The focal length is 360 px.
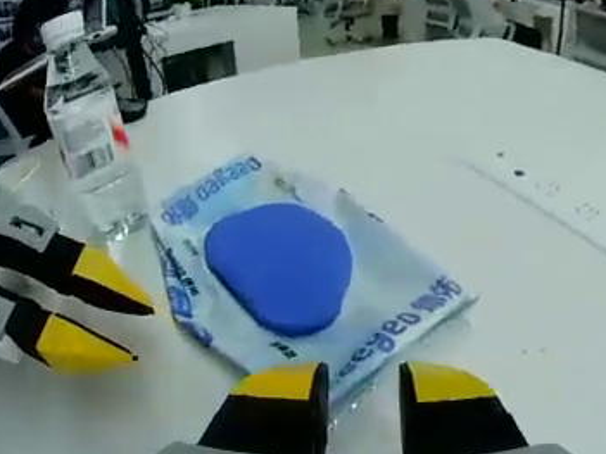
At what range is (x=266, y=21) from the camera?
1.814m

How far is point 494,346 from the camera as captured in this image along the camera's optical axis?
164 mm

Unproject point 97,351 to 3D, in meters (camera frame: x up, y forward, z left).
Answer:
(-0.058, 0.145, 0.098)

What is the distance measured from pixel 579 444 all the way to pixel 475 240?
15.0 centimetres

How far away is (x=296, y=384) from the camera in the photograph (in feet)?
0.308

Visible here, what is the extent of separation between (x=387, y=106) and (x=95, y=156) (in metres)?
0.340

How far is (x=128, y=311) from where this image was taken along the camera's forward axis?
0.176 meters

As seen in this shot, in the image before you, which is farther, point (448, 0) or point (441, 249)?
point (448, 0)

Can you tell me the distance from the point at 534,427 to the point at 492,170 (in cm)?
23.2

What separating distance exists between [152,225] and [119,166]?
0.167 feet

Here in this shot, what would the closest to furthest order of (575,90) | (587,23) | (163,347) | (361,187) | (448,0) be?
1. (163,347)
2. (361,187)
3. (575,90)
4. (587,23)
5. (448,0)

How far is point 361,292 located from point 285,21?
80.71 inches

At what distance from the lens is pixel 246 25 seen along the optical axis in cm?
179.1

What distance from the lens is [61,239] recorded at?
0.578 ft

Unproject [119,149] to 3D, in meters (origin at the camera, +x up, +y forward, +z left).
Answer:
(0.053, 0.239, 0.135)

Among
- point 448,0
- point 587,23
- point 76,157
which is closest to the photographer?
point 76,157

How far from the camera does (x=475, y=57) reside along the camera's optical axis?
0.616 m

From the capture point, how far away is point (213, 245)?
23.7 centimetres

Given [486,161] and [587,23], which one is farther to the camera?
[587,23]

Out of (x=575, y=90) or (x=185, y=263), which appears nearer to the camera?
(x=185, y=263)

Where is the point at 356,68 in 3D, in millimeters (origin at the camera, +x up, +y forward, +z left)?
(275, 589, -88)

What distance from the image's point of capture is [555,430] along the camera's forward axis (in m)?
0.119

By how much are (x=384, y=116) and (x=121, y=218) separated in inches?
11.89
